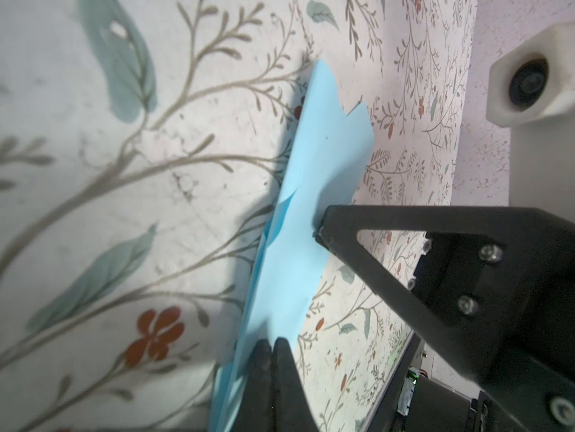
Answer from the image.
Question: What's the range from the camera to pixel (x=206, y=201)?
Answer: Its depth is about 69 millimetres.

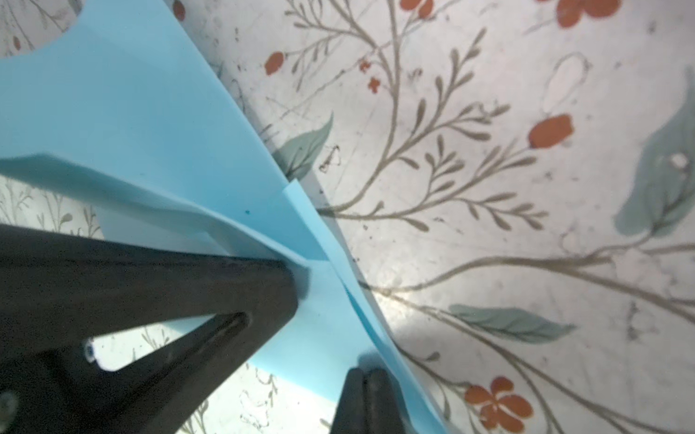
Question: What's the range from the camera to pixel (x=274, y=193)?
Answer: Its depth is about 106 millimetres.

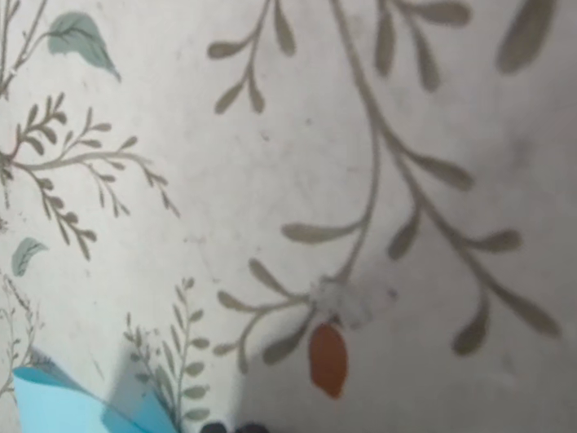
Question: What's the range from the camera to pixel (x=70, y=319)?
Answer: Its depth is about 137 millimetres.

